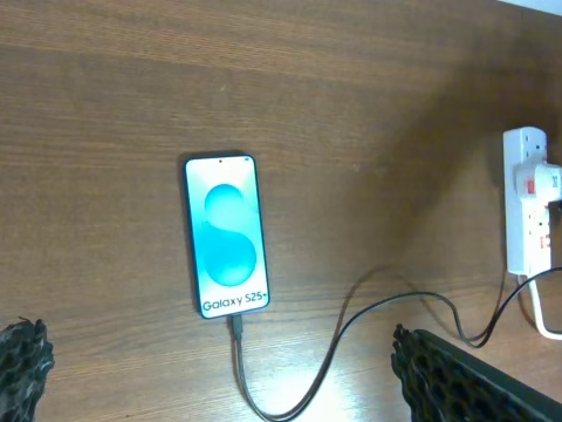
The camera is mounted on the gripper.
In the left-right direction, the phone at (223, 197) is displaced from the claw by 0.7 centimeters to the left.
